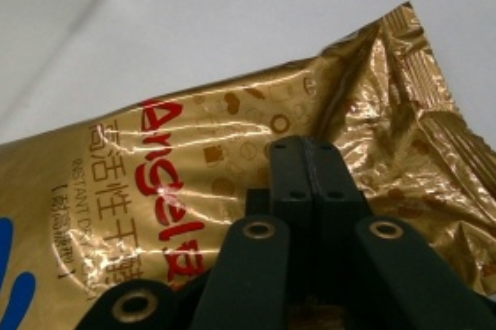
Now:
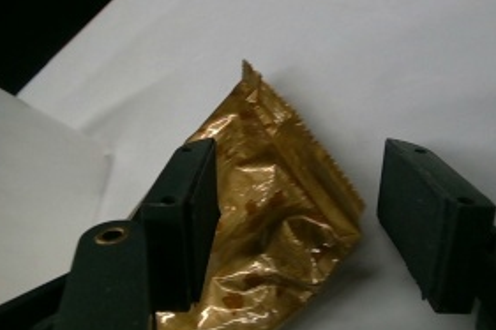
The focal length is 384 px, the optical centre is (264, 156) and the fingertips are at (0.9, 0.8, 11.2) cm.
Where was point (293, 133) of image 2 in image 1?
[457, 129]
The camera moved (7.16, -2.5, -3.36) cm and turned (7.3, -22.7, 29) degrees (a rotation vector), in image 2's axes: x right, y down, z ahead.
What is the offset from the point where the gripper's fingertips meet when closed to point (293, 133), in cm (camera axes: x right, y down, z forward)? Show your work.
Same point in image 1: (457, 129)
Lens distortion: small
Without the rotation = (457, 129) rotated by (-7.3, 22.7, -29) degrees = (652, 11)
Parallax in x = 652 - 293 = 359 px
Pixels from centre = 652 - 264 = 388 px
Depth = (focal length × move right - pixels from centre × move ahead) / parallax = (384 × 7.16 - 388 × (-3.36)) / 359 = (2749.44 - (-1303.68)) / 359 = 4053.12 / 359 = 11.3 cm
Right of the camera = (x - centre x) × depth / focal length = (293 - 264) × 11.3 / 384 = 0.9 cm
Down from the camera = (y - centre y) × depth / focal length = (133 - 156) × 11.3 / 384 = -0.7 cm
Offset = (right, down, depth) - fingertips = (0.9, -0.7, 11.3) - (0.9, 0.8, 11.2) = (0.0, -1.5, 0.1) cm
Between the fingers? maybe
